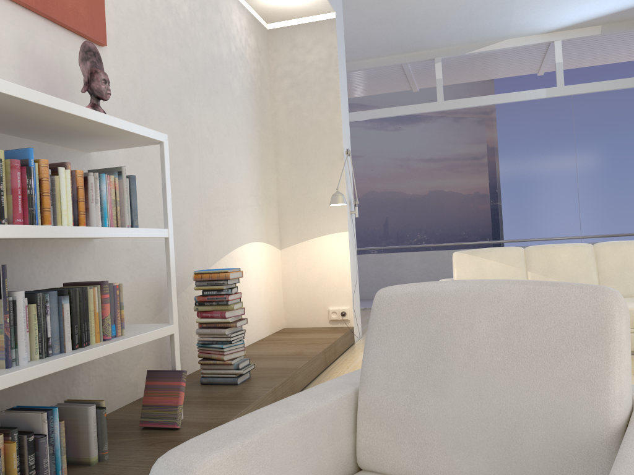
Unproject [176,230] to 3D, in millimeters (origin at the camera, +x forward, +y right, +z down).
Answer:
(3611, -922, -47)

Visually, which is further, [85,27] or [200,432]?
[85,27]

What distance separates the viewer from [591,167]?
280 inches

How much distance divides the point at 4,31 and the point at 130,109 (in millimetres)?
902

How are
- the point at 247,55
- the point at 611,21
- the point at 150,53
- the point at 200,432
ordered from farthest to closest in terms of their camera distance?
the point at 611,21, the point at 247,55, the point at 150,53, the point at 200,432

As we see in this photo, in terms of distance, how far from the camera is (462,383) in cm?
130

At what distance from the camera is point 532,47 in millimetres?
7474

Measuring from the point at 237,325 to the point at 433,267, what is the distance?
589 centimetres

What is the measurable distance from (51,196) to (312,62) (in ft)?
12.7

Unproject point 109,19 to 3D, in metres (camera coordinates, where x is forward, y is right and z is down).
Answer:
(3.05, -1.15, -1.21)

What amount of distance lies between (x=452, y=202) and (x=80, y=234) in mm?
12462

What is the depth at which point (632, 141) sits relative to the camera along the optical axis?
6980 millimetres

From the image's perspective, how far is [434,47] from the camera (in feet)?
24.6

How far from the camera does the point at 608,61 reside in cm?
831

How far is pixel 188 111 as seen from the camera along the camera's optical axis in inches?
152

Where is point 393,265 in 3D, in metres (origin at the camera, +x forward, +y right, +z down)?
(8.91, 1.24, 0.46)

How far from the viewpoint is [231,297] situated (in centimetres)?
335

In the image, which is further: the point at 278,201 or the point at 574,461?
the point at 278,201

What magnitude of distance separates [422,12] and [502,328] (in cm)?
582

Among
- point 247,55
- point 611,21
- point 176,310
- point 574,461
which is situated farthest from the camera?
point 611,21

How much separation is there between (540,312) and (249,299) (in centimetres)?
362

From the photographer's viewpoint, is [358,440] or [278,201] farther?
[278,201]

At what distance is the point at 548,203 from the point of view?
7.25 meters
